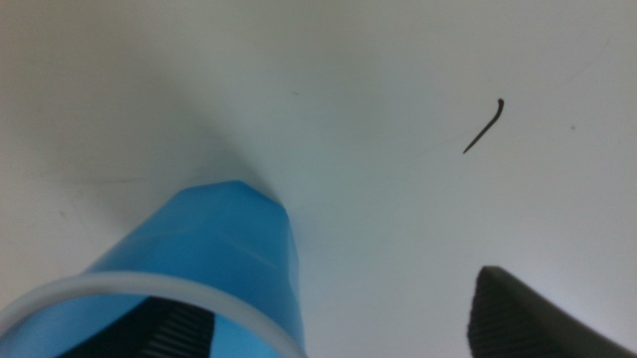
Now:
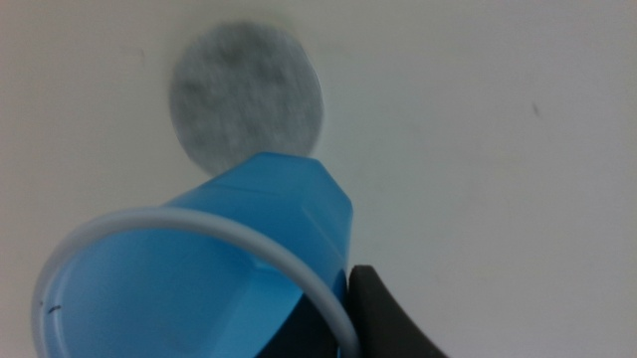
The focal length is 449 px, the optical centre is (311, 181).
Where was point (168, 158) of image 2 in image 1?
out of view
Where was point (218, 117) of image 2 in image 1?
out of view
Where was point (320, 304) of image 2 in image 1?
on the gripper
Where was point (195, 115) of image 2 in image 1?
out of view
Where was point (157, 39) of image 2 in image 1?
out of view
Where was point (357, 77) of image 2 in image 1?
out of view
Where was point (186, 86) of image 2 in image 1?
out of view
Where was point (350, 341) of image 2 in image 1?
on the gripper
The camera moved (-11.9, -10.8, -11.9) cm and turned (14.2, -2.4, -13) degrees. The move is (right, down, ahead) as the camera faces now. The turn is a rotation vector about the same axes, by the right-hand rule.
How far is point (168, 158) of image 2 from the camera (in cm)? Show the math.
Same point in image 1: out of view, so can't triangulate
Estimated depth ≈ 27.2 cm
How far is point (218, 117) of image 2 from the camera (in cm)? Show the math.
Same point in image 1: out of view, so can't triangulate
Estimated depth ≈ 26.2 cm
